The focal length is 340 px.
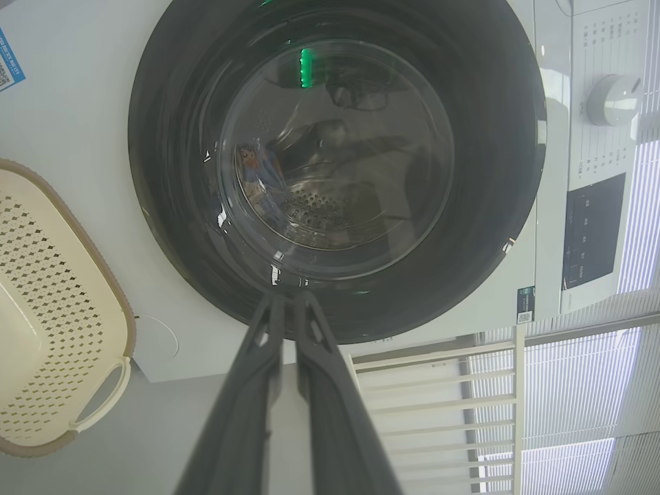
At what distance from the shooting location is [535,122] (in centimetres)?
35.8

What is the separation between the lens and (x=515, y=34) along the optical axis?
325 mm

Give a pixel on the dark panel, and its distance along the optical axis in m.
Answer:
(592, 229), 0.462 m

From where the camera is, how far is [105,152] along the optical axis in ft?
1.317

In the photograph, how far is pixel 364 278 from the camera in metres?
0.475

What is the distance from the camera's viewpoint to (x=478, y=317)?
518mm

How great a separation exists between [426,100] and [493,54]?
0.077 m

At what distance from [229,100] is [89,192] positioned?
24.1 cm

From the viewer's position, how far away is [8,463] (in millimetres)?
355

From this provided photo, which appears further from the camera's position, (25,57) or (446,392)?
(446,392)

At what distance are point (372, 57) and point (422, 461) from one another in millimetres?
2150

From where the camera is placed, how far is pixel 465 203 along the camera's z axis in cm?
41.6

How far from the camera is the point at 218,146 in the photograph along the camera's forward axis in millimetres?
396

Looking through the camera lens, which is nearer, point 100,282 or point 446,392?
point 100,282

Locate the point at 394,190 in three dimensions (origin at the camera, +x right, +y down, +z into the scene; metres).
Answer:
(0.083, -0.074, 0.439)

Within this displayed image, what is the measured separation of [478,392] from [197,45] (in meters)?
1.870

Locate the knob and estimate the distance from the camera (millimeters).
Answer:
(614, 99), 374 millimeters

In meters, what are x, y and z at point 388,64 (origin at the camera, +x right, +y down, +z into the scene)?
(0.064, -0.204, 0.370)

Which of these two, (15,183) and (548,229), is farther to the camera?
(548,229)
